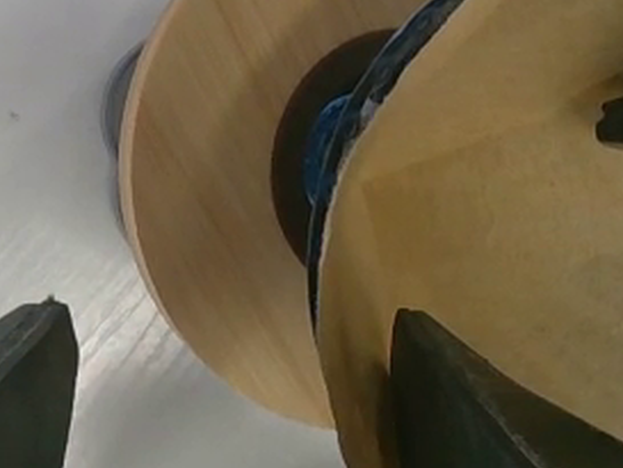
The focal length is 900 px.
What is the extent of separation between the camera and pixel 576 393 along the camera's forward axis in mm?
169

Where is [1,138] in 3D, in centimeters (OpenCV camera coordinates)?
(-8.8, -2.7, 24.8)

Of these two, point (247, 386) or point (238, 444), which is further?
point (238, 444)

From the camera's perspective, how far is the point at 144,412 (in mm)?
278

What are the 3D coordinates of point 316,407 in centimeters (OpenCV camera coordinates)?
(0.1, 3.8, 19.7)

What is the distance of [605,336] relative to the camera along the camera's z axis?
17.2 centimetres

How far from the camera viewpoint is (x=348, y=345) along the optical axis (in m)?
0.123

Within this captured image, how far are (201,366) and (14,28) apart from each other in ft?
0.385

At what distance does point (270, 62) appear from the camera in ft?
0.591

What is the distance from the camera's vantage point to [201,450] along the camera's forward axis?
0.288 meters

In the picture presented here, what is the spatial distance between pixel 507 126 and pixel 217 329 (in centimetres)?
7.1

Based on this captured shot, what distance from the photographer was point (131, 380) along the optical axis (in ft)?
0.901

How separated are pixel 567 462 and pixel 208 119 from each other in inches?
4.40

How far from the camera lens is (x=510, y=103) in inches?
6.15

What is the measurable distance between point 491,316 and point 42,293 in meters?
0.145

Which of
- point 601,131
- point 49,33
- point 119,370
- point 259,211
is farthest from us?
point 119,370

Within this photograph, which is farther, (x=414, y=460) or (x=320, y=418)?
(x=320, y=418)

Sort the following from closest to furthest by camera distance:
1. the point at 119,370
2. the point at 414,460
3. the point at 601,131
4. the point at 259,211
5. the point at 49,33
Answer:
the point at 414,460 → the point at 601,131 → the point at 259,211 → the point at 49,33 → the point at 119,370

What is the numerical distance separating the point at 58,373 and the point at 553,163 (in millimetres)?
95

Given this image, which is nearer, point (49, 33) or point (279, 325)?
point (279, 325)

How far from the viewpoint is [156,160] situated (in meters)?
0.174

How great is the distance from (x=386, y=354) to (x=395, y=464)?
18 mm

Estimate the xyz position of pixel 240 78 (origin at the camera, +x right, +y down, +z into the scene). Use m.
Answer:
(-0.014, -0.031, 0.178)
